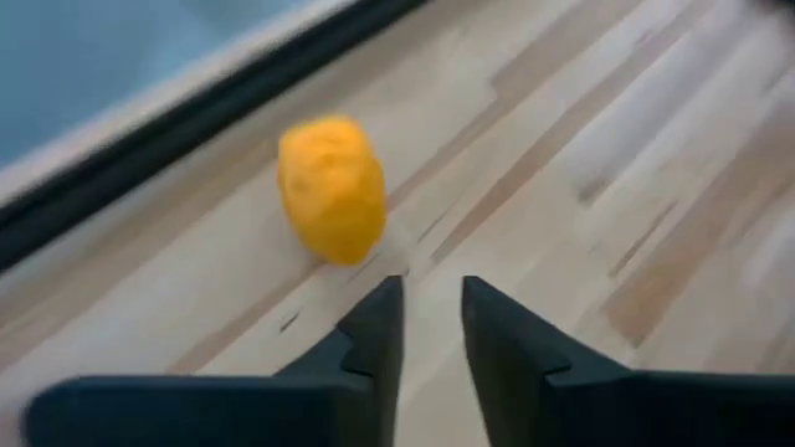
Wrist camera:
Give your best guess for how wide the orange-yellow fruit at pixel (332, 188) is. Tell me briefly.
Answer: I'd estimate 49 mm.
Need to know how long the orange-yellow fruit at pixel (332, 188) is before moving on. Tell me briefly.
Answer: I'd say 74 mm.
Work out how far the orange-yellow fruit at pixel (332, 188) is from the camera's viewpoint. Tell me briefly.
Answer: 187 mm or so.
